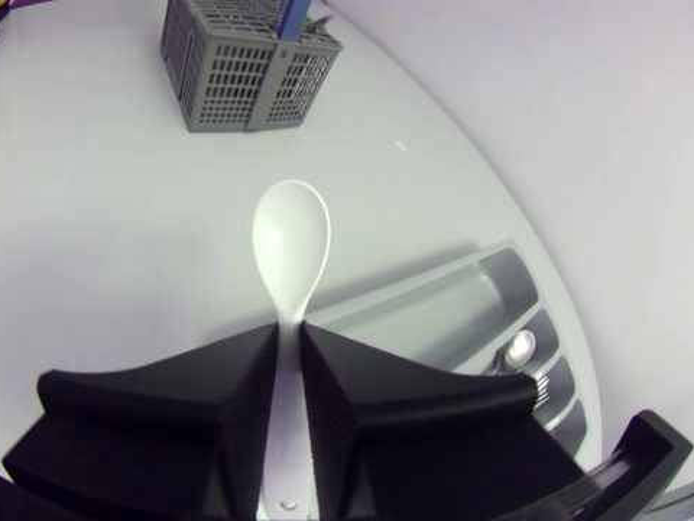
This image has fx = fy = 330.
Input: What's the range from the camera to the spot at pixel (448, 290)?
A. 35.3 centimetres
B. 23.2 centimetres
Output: A
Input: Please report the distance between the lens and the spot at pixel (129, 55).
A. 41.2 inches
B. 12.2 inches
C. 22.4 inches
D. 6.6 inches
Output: B
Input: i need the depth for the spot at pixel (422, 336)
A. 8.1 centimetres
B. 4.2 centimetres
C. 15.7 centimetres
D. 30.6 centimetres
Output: D
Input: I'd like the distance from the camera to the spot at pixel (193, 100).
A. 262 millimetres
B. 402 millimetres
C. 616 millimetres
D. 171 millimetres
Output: A
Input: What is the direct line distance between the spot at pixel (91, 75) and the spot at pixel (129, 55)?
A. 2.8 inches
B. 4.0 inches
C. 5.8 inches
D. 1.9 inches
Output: A
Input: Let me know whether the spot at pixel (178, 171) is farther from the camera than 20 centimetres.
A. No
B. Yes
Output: B
